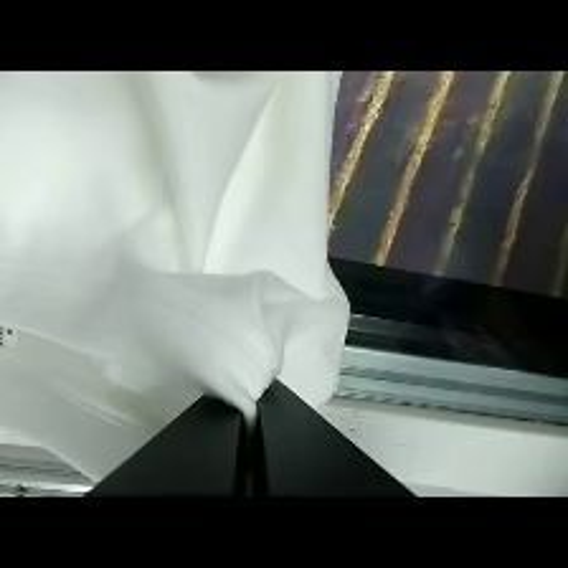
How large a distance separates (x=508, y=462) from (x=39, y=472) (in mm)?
353

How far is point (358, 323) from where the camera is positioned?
0.39m

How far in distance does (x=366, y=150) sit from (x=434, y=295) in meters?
0.11

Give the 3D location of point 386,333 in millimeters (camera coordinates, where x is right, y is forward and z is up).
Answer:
(94, 392, -12)

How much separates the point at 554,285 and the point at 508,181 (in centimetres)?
8.1

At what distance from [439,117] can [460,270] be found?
3.80 inches

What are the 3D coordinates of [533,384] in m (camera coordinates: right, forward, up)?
(0.208, 0.422, -0.050)

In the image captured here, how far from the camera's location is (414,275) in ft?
1.22

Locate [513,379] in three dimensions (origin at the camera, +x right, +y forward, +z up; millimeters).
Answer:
(192, 419, -46)

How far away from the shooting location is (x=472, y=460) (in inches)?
17.55

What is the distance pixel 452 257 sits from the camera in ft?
1.20

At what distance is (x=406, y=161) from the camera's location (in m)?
0.34

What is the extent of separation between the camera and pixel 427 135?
334 millimetres

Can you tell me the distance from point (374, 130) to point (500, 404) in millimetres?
228

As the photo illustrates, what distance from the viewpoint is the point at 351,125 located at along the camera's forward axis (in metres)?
0.33

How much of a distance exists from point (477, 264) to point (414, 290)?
0.04 metres

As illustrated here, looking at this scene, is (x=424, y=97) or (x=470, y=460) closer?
(x=424, y=97)

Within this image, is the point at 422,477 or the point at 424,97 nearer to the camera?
the point at 424,97

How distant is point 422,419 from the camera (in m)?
0.43

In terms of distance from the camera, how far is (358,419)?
0.42 metres
